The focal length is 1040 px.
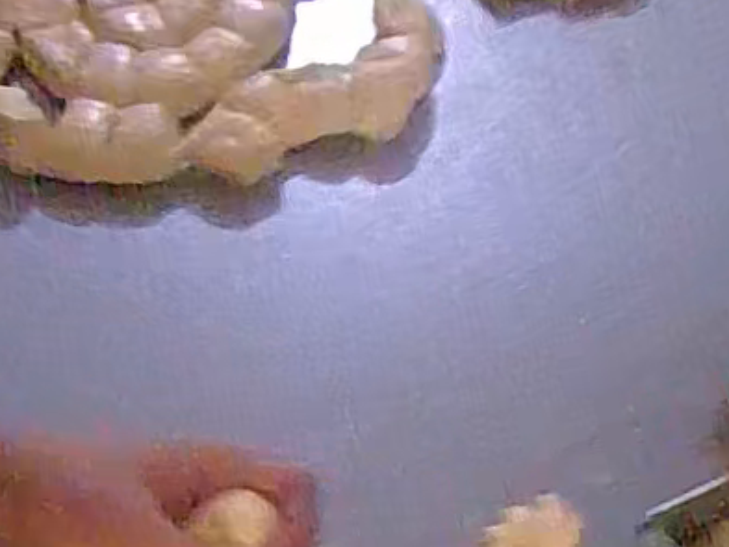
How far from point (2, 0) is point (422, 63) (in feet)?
0.938

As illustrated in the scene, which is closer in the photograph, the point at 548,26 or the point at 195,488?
the point at 195,488

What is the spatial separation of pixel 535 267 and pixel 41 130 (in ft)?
1.023

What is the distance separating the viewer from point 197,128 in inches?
25.27

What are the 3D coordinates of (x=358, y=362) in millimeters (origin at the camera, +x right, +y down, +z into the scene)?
(-3, 53, 613)

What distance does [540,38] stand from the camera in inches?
29.20

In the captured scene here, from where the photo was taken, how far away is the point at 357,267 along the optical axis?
2.007 feet

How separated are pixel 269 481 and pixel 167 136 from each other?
31.6cm

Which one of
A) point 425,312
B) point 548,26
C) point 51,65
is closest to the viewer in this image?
point 425,312

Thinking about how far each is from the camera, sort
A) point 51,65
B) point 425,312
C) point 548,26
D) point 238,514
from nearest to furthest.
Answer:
point 238,514
point 425,312
point 51,65
point 548,26

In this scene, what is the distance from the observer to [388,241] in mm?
610

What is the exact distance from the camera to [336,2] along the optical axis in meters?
0.754

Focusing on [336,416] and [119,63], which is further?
[119,63]

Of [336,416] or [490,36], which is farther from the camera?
[490,36]

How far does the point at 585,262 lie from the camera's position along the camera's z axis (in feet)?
1.915

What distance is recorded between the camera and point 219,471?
0.386 meters

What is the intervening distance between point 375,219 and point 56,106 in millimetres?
216

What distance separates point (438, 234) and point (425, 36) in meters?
0.169

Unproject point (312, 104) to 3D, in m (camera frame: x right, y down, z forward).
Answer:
(-0.032, -0.105, 0.650)

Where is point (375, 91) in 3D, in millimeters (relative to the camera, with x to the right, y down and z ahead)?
(7, -114, 656)

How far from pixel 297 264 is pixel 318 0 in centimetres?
22.9

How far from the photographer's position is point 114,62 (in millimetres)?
679

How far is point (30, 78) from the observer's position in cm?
67.5
